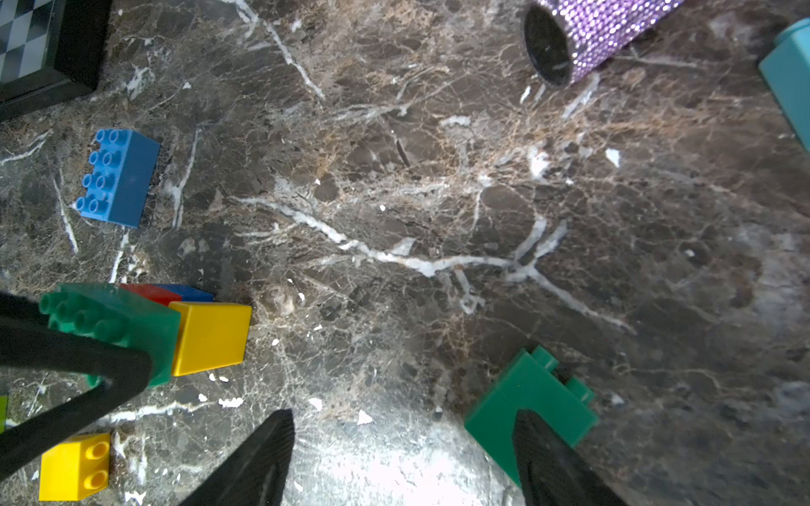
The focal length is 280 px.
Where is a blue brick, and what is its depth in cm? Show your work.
Location: (125, 159)
Edges: (105, 221), (130, 130)
Apparent size = √((130 − 105)² + (221 − 130)²) = 94 px
Physical size ≈ 6.3 cm
Distance = focal length × physical size ÷ apparent size = 280 × 6.3 ÷ 94 = 18.8 cm
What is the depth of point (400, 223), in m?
0.153
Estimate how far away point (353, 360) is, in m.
0.151
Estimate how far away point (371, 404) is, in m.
0.144
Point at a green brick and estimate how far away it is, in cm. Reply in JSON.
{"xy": [527, 387], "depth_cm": 11.1}
